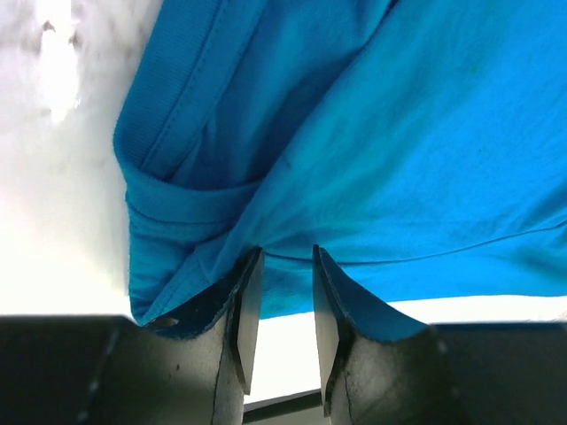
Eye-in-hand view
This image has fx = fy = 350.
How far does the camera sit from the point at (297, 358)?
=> That's 23.4 centimetres.
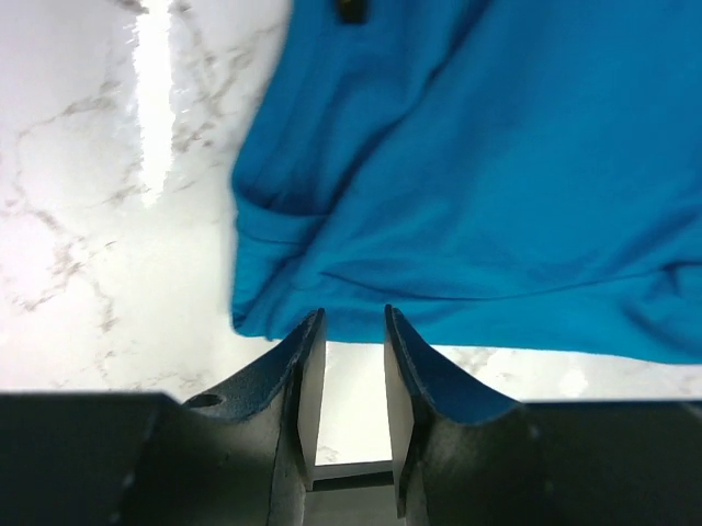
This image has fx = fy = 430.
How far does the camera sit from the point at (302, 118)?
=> That's 16.1 centimetres.
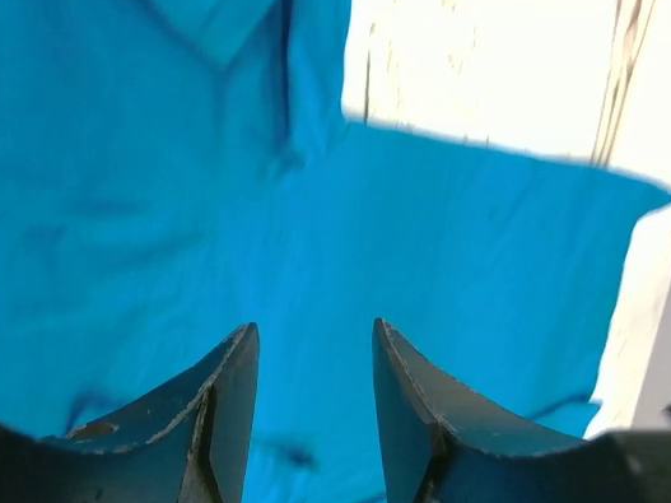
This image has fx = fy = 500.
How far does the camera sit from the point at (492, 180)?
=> That's 37.8 centimetres.
